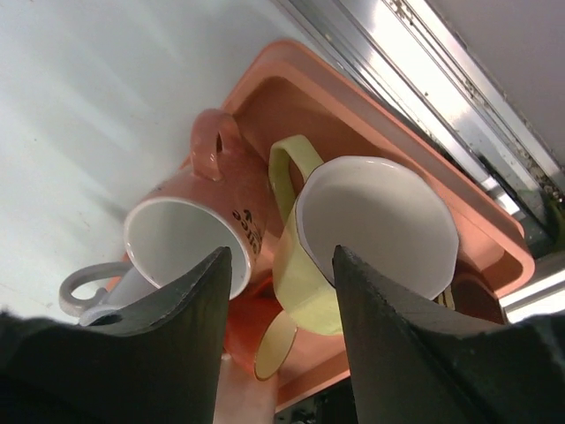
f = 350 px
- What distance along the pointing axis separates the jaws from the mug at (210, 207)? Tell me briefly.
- The mug at (210, 207) is 21mm ahead.
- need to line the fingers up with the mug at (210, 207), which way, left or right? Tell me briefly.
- I'm going with left.
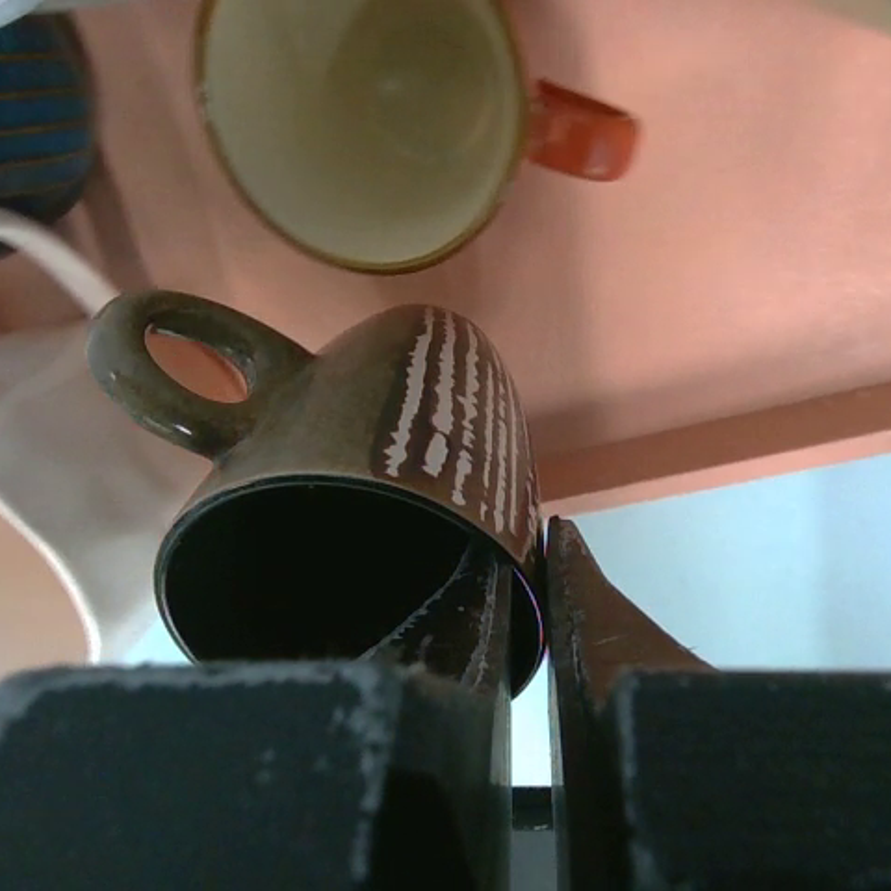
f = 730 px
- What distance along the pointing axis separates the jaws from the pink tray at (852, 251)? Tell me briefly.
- The pink tray is 79mm ahead.
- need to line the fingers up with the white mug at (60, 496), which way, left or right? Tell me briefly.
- I'm going with left.
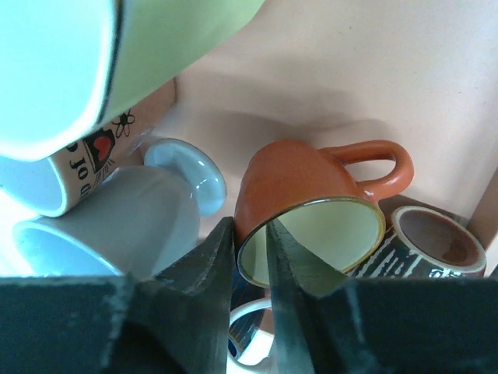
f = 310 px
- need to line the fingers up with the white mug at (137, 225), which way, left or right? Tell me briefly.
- I'm going with left.
